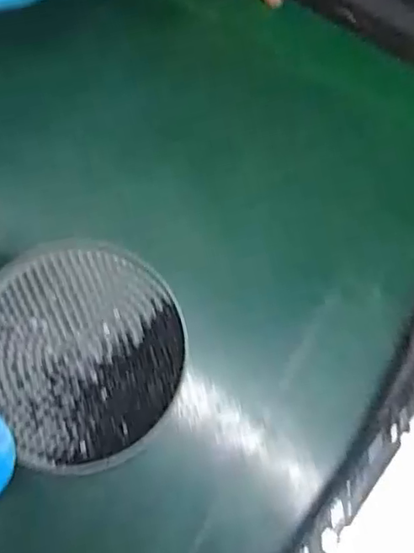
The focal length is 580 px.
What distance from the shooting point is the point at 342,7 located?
1.332ft

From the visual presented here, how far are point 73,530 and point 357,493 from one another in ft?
0.474

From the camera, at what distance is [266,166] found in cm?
49.4

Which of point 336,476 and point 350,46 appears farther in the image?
point 350,46

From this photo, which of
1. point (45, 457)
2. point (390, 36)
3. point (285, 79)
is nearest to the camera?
point (45, 457)

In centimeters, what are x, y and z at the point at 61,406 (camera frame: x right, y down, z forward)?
(-7.6, 6.7, 30.5)

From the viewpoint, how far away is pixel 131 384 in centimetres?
31.1

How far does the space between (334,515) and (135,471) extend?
0.103 metres

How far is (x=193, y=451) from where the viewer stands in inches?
12.71

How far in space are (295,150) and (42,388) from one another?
0.287 metres

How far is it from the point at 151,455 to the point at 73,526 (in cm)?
5.2

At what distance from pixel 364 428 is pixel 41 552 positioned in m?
0.176

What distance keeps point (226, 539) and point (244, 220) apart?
0.277 metres

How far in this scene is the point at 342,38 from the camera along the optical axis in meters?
0.418

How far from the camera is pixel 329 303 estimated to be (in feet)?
1.119

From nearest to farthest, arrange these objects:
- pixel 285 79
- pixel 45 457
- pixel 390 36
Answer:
pixel 45 457, pixel 390 36, pixel 285 79

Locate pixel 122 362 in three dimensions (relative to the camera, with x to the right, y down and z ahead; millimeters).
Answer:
(-45, 45, 314)

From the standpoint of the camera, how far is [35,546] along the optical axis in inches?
11.94

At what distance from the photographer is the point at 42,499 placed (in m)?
0.309

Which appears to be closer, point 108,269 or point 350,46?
point 108,269

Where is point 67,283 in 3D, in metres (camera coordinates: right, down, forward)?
(-0.077, 0.003, 0.321)

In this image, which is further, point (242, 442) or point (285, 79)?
point (285, 79)

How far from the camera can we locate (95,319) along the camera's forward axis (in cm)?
31.8
